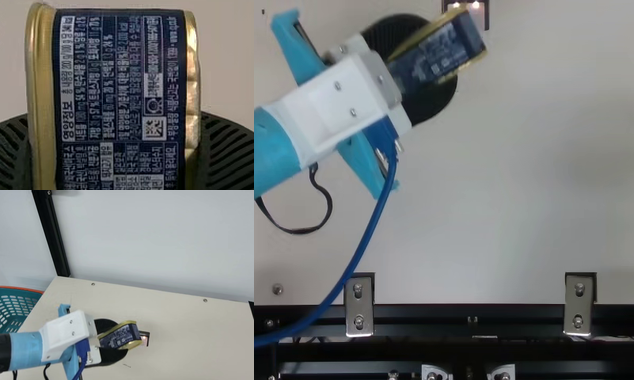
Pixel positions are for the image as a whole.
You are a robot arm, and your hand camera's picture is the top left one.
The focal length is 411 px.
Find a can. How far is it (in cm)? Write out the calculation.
Position in the image: (120, 149)
Endpoints: (34, 152), (197, 144)
Span in the image = √((197 - 34)² + (152 - 144)²) = 163 px
Actual span ≈ 4.5 cm
Depth = focal length × actual span / span in the image = 411 × 4.5 / 163 = 11.3 cm
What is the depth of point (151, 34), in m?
0.111
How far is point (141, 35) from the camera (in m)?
0.111
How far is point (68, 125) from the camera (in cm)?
11.1
